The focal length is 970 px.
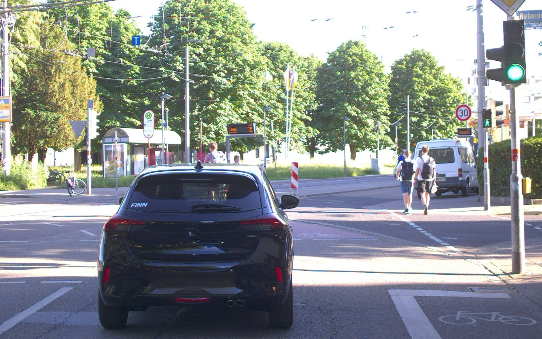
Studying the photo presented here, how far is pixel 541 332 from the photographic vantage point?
28.0 feet

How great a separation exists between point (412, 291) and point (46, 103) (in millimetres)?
46810

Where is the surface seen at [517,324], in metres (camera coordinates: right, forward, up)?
(2.30, 8.95, -1.45)

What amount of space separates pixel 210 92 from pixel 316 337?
198ft

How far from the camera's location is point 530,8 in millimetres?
12281

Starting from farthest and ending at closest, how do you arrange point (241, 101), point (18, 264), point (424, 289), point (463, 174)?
point (241, 101) → point (463, 174) → point (18, 264) → point (424, 289)

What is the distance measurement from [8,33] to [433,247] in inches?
1534

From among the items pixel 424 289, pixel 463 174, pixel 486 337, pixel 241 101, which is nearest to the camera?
pixel 486 337

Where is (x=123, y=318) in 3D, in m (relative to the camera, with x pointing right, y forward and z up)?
(-1.23, 8.14, -1.27)

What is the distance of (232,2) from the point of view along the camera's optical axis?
67.9 metres

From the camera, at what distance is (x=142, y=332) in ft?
26.2

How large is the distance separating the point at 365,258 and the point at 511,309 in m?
4.78

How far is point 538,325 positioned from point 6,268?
7244mm

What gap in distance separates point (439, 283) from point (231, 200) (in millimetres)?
4612

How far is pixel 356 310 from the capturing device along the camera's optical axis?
31.9ft

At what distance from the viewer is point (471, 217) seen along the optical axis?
975 inches

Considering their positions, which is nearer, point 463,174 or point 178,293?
point 178,293

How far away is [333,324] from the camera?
8.80m

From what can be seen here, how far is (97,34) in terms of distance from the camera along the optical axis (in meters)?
64.8

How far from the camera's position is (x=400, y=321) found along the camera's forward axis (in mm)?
9006

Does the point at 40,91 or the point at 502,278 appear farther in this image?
the point at 40,91

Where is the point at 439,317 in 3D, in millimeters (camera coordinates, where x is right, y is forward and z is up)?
(1636, 9271, -1440)

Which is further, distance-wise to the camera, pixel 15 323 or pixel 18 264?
pixel 18 264
